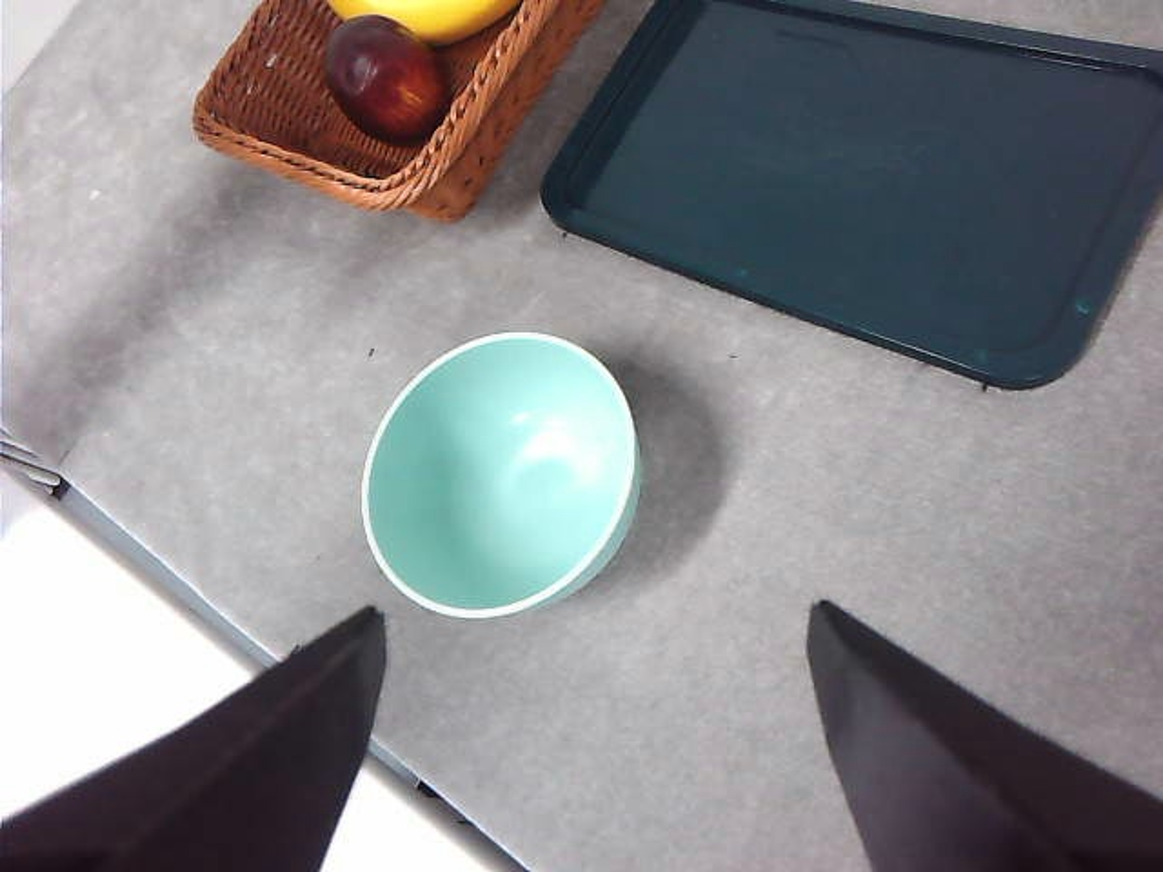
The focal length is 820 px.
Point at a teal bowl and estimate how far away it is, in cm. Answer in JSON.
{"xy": [504, 473], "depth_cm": 37.8}
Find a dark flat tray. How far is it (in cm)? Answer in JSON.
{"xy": [873, 173], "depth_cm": 37.4}
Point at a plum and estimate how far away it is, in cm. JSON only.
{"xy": [386, 77], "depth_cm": 42.6}
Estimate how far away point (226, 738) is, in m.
0.08
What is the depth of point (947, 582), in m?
0.31
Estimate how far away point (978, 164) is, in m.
0.36
